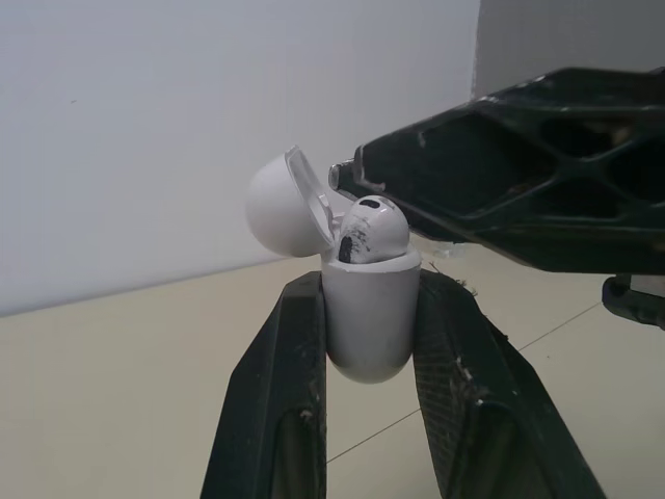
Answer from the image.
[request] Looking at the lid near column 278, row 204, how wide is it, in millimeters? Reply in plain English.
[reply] The lid near column 278, row 204 measures 16 mm across.
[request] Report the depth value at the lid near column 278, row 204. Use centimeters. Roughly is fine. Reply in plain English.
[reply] Seen from the camera, the lid near column 278, row 204 lies at a depth of 7 cm.
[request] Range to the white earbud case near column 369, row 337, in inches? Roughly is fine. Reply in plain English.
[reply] The estimated depth of the white earbud case near column 369, row 337 from the camera is 3 in.
